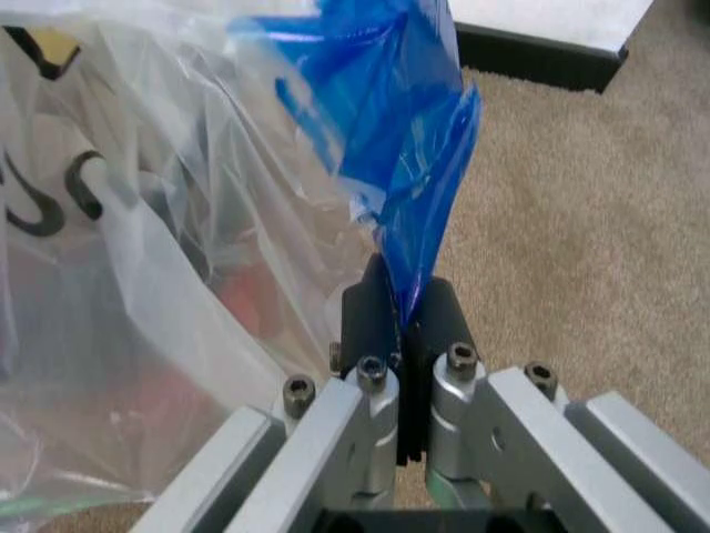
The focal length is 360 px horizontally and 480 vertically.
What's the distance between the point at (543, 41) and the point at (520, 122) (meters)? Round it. 0.08 metres
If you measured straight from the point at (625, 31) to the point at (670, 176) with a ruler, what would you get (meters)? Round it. 0.16 metres
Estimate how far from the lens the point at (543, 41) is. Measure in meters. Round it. 0.47 metres
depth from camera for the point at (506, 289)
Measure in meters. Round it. 0.42 metres
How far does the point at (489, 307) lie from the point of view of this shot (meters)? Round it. 0.41 metres
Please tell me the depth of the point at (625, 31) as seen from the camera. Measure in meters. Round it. 0.45 metres
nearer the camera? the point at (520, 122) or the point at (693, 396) The point at (693, 396)
